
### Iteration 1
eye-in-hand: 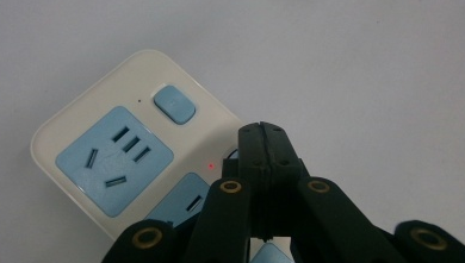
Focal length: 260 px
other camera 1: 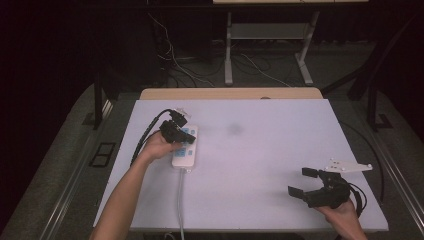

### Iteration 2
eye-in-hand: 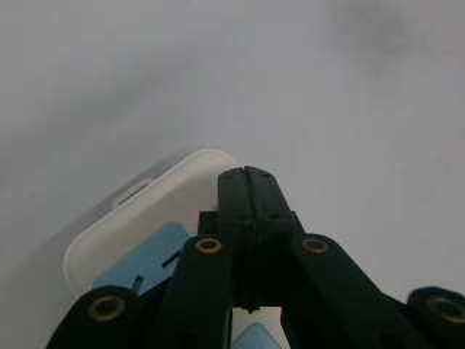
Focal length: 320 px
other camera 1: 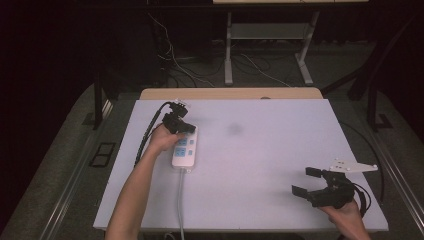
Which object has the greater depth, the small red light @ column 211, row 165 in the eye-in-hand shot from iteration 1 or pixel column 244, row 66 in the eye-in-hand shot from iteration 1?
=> pixel column 244, row 66 in the eye-in-hand shot from iteration 1
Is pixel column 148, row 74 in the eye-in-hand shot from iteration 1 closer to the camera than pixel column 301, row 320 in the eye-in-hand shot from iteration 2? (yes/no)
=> No.
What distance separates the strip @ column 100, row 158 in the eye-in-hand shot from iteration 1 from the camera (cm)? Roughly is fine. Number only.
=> 10
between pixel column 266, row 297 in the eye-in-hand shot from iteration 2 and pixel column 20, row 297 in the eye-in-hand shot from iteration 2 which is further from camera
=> pixel column 20, row 297 in the eye-in-hand shot from iteration 2
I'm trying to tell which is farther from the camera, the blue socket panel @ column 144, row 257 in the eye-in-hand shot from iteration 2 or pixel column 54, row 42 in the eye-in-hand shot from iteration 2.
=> pixel column 54, row 42 in the eye-in-hand shot from iteration 2
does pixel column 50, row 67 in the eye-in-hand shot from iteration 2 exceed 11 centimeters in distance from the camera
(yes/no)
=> Yes.
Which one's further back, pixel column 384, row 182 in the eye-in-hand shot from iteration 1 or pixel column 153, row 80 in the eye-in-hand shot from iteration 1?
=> pixel column 384, row 182 in the eye-in-hand shot from iteration 1
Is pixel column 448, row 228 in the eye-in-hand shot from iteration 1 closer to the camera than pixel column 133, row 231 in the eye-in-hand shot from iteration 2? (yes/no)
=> No.
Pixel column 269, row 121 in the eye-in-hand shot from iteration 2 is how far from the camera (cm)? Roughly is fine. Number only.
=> 16
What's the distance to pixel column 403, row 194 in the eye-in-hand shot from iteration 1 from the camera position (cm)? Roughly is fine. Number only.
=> 15
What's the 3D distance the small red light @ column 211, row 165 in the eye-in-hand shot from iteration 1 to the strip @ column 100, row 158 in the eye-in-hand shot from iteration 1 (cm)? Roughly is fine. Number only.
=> 4
